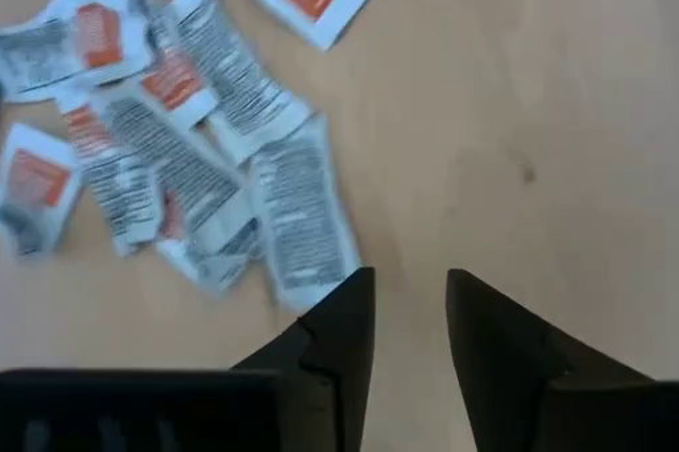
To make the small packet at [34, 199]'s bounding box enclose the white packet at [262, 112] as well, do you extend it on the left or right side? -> right
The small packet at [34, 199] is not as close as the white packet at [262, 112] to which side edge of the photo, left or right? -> right
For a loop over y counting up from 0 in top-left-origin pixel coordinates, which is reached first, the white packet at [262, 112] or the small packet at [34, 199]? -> the white packet
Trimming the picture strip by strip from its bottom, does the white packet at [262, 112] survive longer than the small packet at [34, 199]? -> yes
